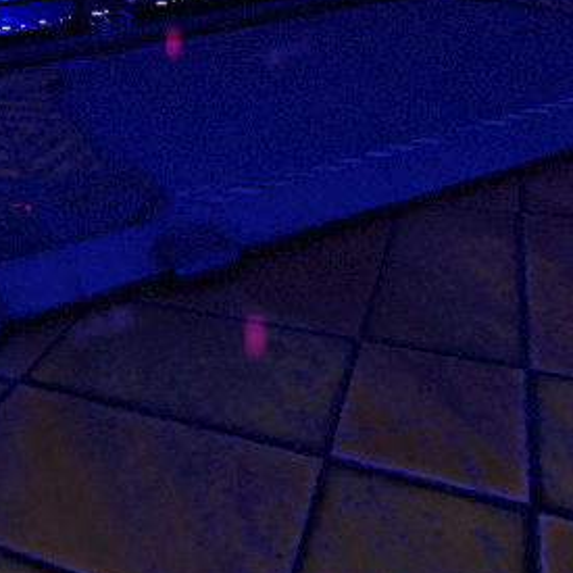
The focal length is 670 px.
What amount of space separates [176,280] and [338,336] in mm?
590

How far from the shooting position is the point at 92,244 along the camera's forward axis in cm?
243

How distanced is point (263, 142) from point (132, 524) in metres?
2.39

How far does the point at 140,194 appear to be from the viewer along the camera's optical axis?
3000 millimetres

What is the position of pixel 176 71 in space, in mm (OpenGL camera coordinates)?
(-825, 1599, -4702)

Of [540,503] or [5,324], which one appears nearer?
[540,503]

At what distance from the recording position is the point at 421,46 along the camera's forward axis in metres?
4.95

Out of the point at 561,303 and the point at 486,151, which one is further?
the point at 486,151

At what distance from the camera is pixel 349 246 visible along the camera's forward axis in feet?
8.04

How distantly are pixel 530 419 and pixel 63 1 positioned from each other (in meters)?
18.7

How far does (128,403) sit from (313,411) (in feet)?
1.61

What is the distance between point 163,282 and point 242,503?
91 centimetres

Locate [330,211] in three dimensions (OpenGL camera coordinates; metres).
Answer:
(0.16, 0.30, -2.59)

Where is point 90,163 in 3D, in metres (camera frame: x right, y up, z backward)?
(-1.02, 0.64, -3.32)

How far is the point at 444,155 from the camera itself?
2.98 m

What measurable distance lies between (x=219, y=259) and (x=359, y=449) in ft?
2.77

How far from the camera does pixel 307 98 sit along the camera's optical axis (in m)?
4.09

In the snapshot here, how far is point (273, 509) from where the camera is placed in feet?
5.17

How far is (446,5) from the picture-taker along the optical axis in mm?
6085

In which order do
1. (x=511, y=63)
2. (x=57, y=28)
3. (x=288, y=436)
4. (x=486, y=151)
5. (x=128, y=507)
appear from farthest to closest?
(x=57, y=28) > (x=511, y=63) > (x=486, y=151) > (x=288, y=436) > (x=128, y=507)

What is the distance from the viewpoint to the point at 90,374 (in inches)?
75.7

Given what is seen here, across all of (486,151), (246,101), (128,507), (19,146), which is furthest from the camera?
(246,101)

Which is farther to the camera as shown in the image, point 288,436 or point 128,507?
point 288,436
